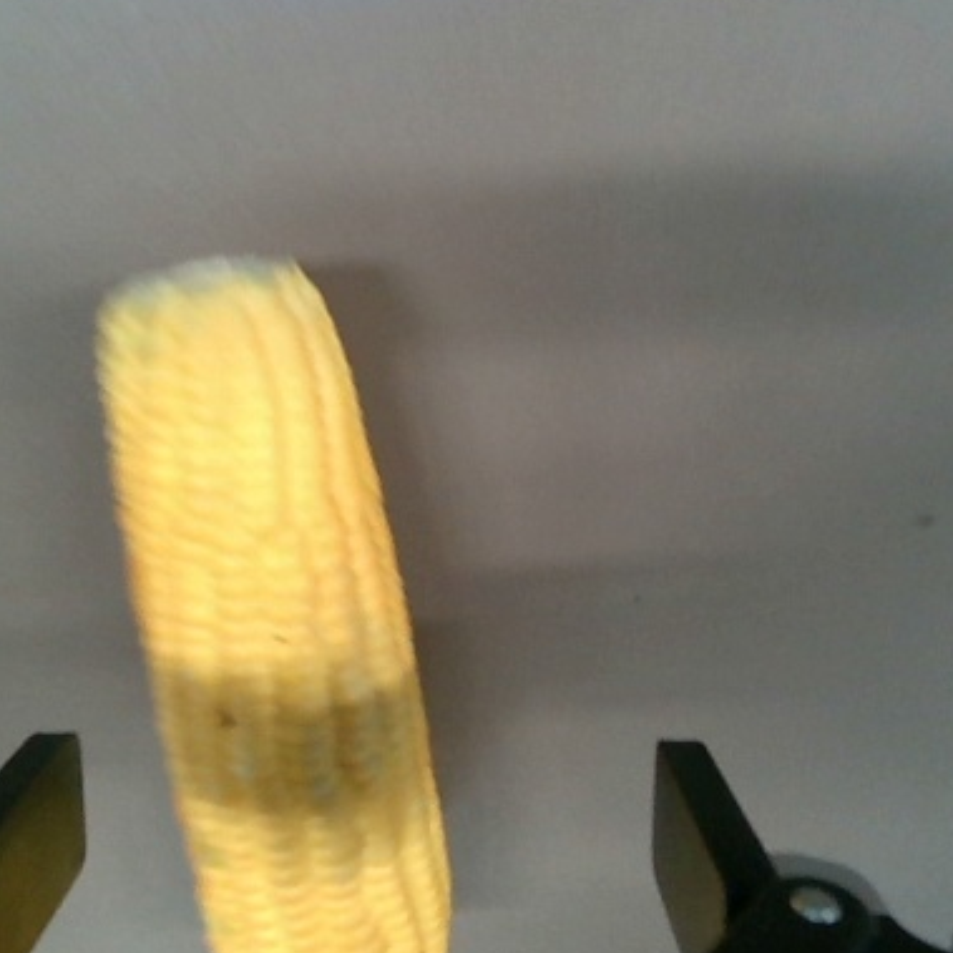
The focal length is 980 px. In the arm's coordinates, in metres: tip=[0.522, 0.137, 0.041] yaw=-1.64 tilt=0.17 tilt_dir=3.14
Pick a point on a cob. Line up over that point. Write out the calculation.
Cob: at (280, 632)
Where the gripper would land: (379, 729)
Error right in the image ≈ -0.015 m
Error up in the image ≈ 0.021 m
Image right, in the arm's axes = (cos(yaw), sin(yaw)) = (cos(-1.64), sin(-1.64)) = (-0.069, -0.998)
Image up, in the arm's axes = (-sin(yaw), cos(yaw)) = (0.998, -0.069)
Move = error right · image right + error up · image up = -0.015 · (-0.069, -0.998) + 0.021 · (0.998, -0.069) = (0.022, 0.014) m
Goal = tip + move = (0.522, 0.137) + (0.022, 0.014) = (0.544, 0.151) m
Length of the move = √(0.022² + 0.014²) = 0.026 m
Lined up before the move (within 0.02 m)? 0.026 ≥ 0.02, so no
